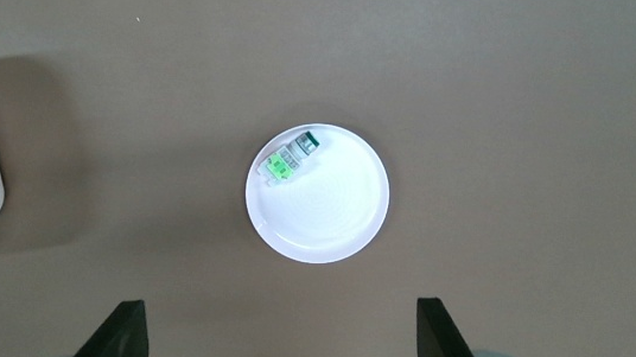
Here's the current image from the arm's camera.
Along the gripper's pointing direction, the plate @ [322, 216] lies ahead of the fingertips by 43.7 cm.
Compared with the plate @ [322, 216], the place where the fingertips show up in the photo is lower.
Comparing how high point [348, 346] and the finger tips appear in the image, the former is lower.
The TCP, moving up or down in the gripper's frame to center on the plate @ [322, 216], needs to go 9.2 cm down.
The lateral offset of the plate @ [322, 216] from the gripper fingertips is 2.8 cm right.
